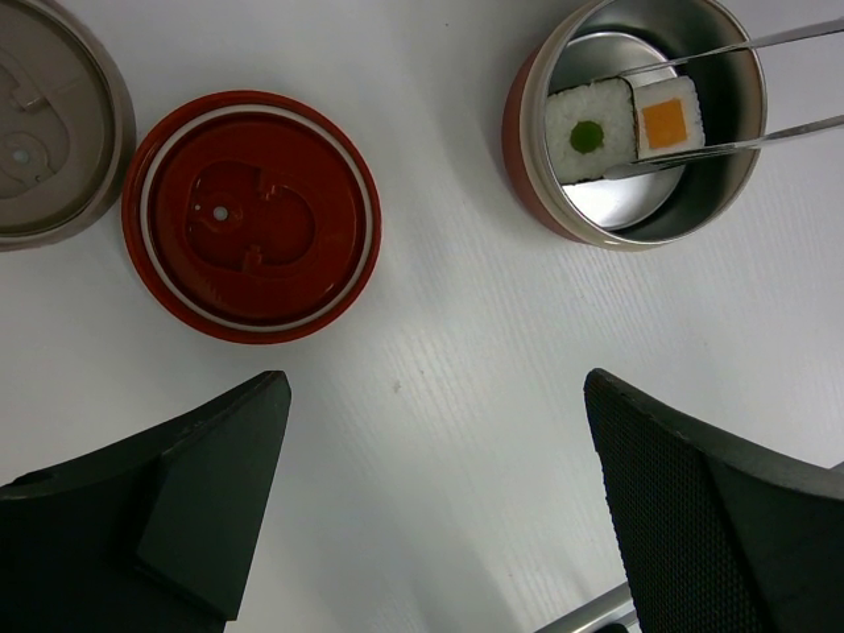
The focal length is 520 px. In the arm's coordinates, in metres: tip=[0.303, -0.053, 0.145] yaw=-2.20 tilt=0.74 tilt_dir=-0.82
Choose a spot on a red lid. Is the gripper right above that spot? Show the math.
Red lid: at (253, 211)
Where the gripper would land: (394, 317)
Offset right in the picture: about -0.068 m
Offset up in the picture: about 0.056 m
Picture right, in the arm's axes = (cos(yaw), sin(yaw)) = (cos(-2.20), sin(-2.20)) = (-0.589, -0.808)
Picture up, in the arm's axes = (-sin(yaw), cos(yaw)) = (0.808, -0.589)
Move = offset right * picture right + offset up * picture up = -0.068 * (-0.589, -0.808) + 0.056 * (0.808, -0.589) = (0.085, 0.022) m
New position = tip + move = (0.303, -0.053) + (0.085, 0.022) = (0.388, -0.031) m
Length of the move = sqrt(0.085^2 + 0.022^2) = 0.088 m
Lined up (within 0.02 m)? 0.088 >= 0.02, so no
